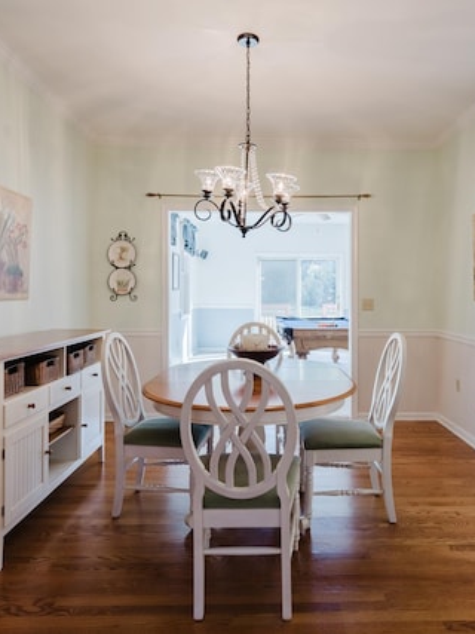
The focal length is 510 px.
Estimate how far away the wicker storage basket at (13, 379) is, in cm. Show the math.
Endpoints: (14, 362), (14, 394)
True span ≈ 15.1 cm
Span in the image = 394 - 362 = 32 px
Depth = focal length × true span / span in the image = 510 × 15.1 / 32 = 240.7 cm
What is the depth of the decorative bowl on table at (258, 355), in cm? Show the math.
Endpoints: (228, 352), (281, 350)
True span ≈ 29.2 cm
Span in the image = √((281 - 228)² + (352 - 350)²) = 53 px
Depth = focal length × true span / span in the image = 510 × 29.2 / 53 = 281.0 cm
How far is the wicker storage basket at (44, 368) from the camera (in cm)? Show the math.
Endpoints: (26, 370), (62, 370)
True span ≈ 18.3 cm
Span in the image = 62 - 26 = 36 px
Depth = focal length × true span / span in the image = 510 × 18.3 / 36 = 259.2 cm
